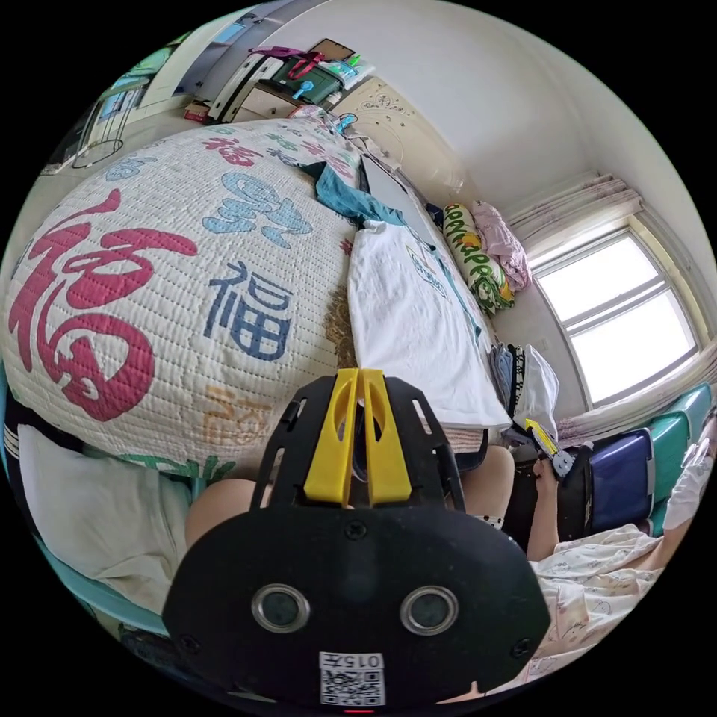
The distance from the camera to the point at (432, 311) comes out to 63.2 cm.
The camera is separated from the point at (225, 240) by 23.1 cm.
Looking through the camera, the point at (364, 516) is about 5.0 cm away.
